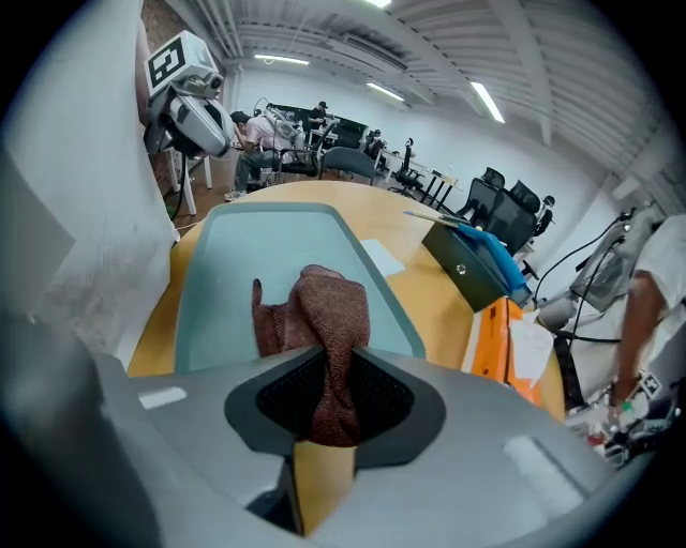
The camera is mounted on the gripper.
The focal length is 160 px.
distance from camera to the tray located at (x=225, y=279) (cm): 16.9
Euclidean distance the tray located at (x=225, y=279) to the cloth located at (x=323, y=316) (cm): 13.3
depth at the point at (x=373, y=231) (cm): 33.1
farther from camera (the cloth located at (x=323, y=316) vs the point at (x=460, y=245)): point at (x=460, y=245)
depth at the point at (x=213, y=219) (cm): 23.1
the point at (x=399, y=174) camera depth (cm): 280.0
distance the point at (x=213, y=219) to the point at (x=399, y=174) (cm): 341.0
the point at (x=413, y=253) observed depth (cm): 31.5
